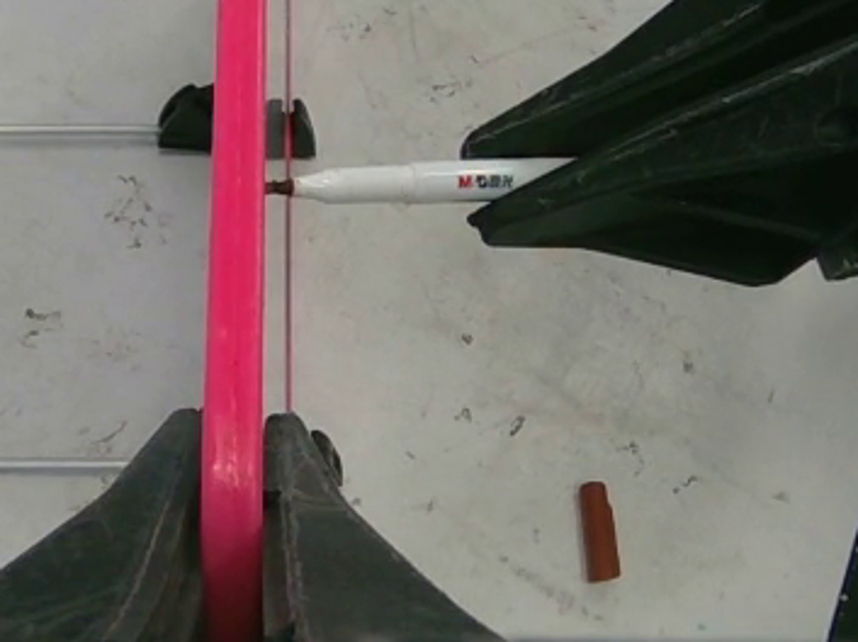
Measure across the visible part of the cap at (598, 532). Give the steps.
True size ≈ 4.1 cm
Opposite edges: (594, 481), (603, 583)
Apparent size = √((603 - 594)² + (583 - 481)²) = 102 px
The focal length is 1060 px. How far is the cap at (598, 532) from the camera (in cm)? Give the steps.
Distance from the camera = focal length · true size / apparent size = 1060 · 4.1 / 102 = 42.6 cm
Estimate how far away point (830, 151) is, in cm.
21.0
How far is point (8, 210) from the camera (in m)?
0.46
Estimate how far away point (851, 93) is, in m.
0.20
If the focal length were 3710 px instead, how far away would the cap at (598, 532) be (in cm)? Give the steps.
Distance from the camera = focal length · true size / apparent size = 3710 · 4.1 / 102 = 149.1 cm
